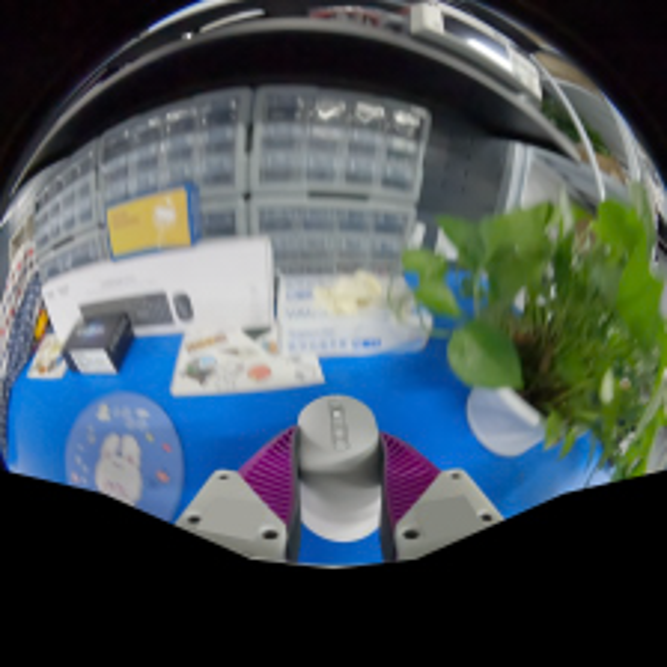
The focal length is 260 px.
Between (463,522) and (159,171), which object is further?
(159,171)

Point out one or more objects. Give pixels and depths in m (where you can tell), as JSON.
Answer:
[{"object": "blue table", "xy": [209, 427], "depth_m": 0.261}, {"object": "green plant", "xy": [552, 299]}, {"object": "mouse", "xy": [337, 468], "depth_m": 0.117}]

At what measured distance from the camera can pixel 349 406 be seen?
147mm

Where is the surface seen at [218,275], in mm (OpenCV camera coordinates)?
(-163, -81, 338)

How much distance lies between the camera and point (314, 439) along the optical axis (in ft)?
0.419

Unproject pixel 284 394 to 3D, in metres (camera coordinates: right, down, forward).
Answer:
(-0.062, 0.076, 0.313)

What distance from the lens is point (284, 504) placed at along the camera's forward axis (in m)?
0.079

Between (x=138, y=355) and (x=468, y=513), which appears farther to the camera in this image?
(x=138, y=355)

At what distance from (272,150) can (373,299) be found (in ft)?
0.877

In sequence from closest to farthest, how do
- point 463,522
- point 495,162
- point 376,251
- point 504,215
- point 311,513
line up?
point 463,522
point 311,513
point 504,215
point 376,251
point 495,162

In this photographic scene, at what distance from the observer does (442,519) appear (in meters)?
0.065

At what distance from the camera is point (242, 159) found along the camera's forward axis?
296 mm

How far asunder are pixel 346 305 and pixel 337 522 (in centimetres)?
26.3

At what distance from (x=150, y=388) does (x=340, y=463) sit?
307 millimetres

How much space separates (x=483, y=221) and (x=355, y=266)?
271 mm

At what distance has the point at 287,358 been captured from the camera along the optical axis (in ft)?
1.181

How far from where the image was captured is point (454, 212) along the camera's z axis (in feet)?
1.873

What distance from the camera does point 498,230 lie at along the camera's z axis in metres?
0.185
